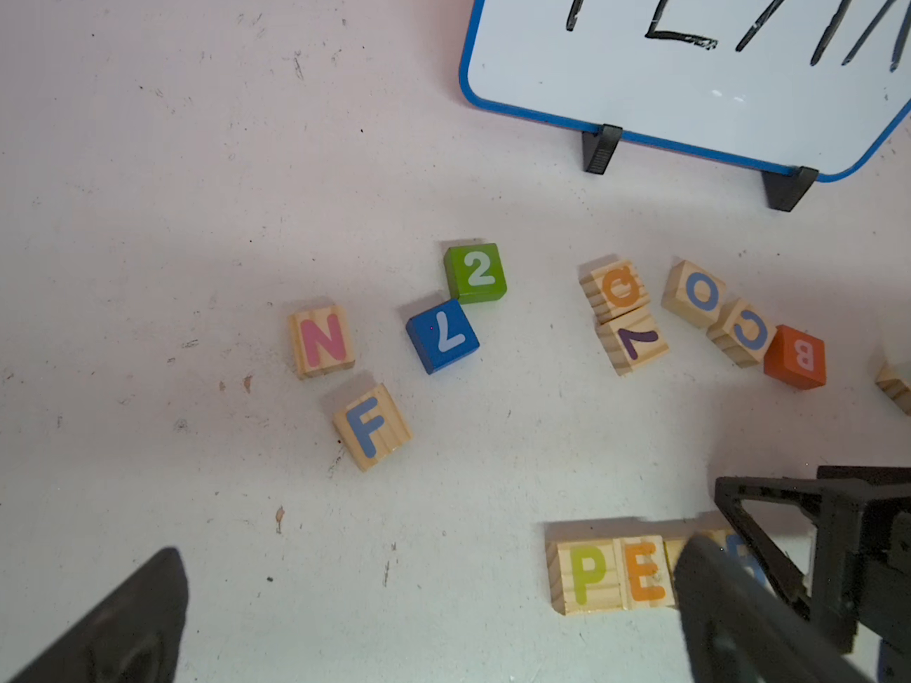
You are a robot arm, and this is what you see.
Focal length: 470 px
Compared with the fingertips, the block @ [473, 265] sits off to the side by 0.035 m right.
For the fingertips to be even with the block @ [473, 265], the arm must advance 0.189 m.
